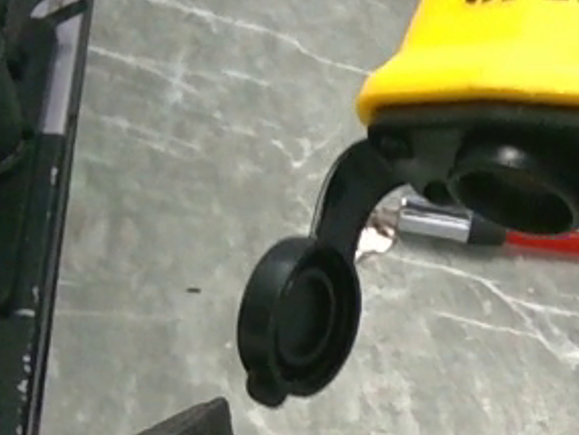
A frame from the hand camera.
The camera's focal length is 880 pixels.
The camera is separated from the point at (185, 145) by 53.7 cm.
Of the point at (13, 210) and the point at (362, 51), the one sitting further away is the point at (362, 51).
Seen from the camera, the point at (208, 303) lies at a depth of 47.1 cm.
